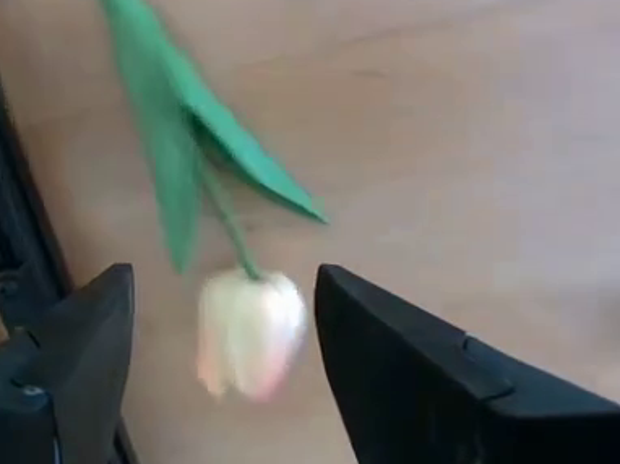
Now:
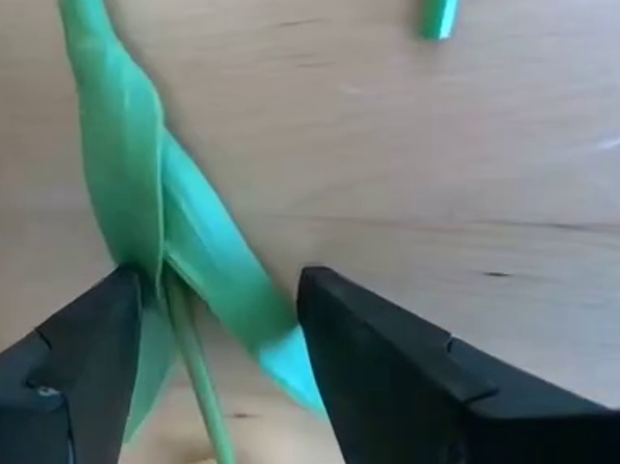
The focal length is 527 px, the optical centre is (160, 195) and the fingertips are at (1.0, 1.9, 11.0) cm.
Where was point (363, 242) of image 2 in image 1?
[285, 72]
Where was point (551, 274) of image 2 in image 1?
[399, 66]
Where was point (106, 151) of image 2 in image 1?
[130, 52]
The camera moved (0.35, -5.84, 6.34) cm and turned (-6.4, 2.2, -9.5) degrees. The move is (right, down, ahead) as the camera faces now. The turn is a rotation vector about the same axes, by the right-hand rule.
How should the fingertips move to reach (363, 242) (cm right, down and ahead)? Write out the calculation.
Same point in image 1: (285, 72)
Lens distortion: small
Corrected for the turn = (285, 72) rotated by (6.4, -2.2, 9.5) degrees = (291, 31)
Shift in y = 31 - 242 = -211 px
Pixels from centre = 31 - 195 = -164 px
Depth = (focal length × move down - pixels from centre × move ahead) / shift = (527 × (-5.84) - (-164) × 6.34) / (-211) = (-3077.68 - (-1039.76)) / (-211) = -2037.92 / (-211) = 9.7 cm
Right of the camera = (x - centre x) × depth / focal length = (363 - 160) × 9.7 / 527 = 3.7 cm
Down from the camera = (y - centre y) × depth / focal length = (242 - 195) × 9.7 / 527 = 0.9 cm
Offset = (right, down, depth) - fingertips = (3.7, 0.9, 9.7) - (1.0, 1.9, 11.0) = (2.7, -1.0, -1.3) cm
Would closing now pinch that exact spot? maybe
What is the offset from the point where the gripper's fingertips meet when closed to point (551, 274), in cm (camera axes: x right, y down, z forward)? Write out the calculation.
Same point in image 1: (399, 66)
Lens distortion: small
Corrected for the turn = (399, 66) rotated by (6.4, -2.2, 9.5) degrees = (405, 46)
Shift in y = 46 - 274 = -228 px
Pixels from centre = 46 - 195 = -149 px
Depth = (focal length × move down - pixels from centre × move ahead) / shift = (527 × (-5.84) - (-149) × 6.34) / (-228) = (-3077.68 - (-944.66)) / (-228) = -2133.02 / (-228) = 9.4 cm
Right of the camera = (x - centre x) × depth / focal length = (551 - 160) × 9.4 / 527 = 7.0 cm
Down from the camera = (y - centre y) × depth / focal length = (274 - 195) × 9.4 / 527 = 1.4 cm
Offset = (right, down, depth) - fingertips = (7.0, 1.4, 9.4) - (1.0, 1.9, 11.0) = (6.0, -0.5, -1.6) cm
Would closing now pinch that exact spot? no
